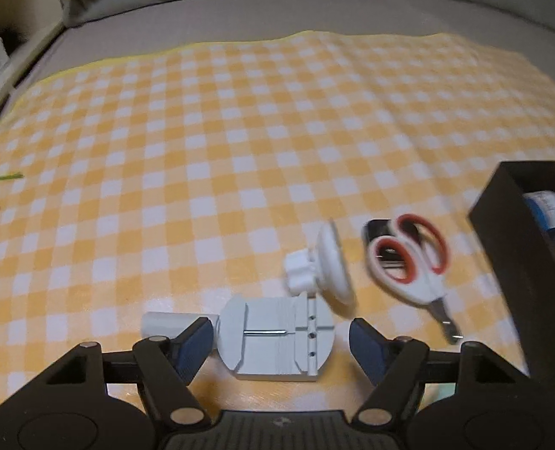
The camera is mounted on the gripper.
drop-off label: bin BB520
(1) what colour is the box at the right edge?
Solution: the box is black.
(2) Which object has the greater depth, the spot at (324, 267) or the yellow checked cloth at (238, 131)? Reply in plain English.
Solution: In terms of distance to the camera, between the spot at (324, 267) and the yellow checked cloth at (238, 131) the larger belongs to the yellow checked cloth.
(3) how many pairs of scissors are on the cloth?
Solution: there's one pair of scissors.
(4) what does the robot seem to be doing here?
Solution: picking up small items from a table
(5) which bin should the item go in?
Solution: bin BB520
